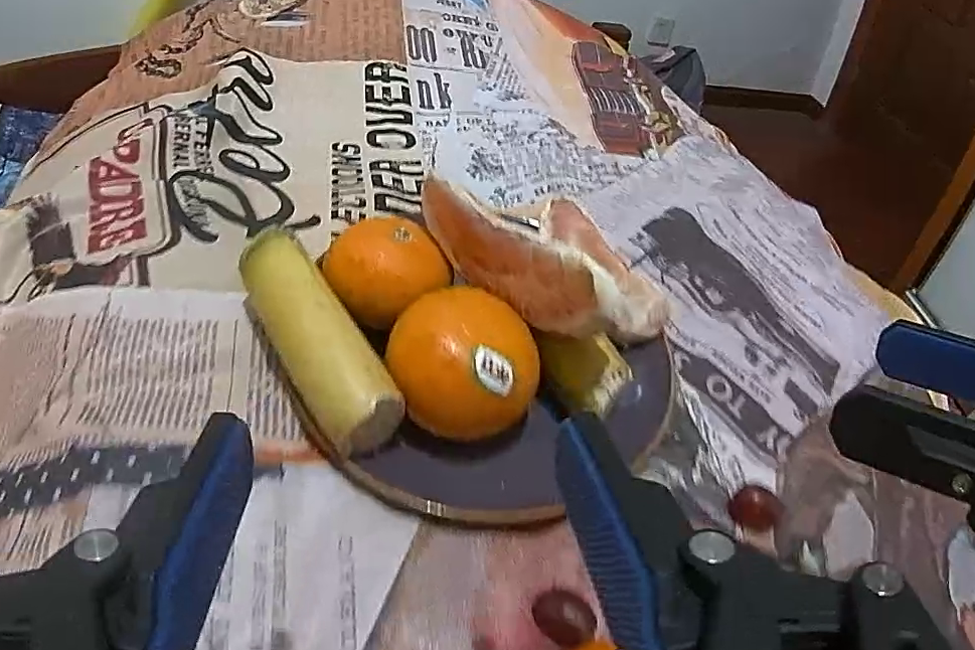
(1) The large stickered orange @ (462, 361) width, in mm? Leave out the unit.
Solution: 60
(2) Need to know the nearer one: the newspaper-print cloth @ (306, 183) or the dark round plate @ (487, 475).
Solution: dark round plate
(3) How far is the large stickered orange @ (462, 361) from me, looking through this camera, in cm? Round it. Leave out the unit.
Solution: 24
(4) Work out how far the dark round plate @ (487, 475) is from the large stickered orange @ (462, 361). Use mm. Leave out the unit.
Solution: 57
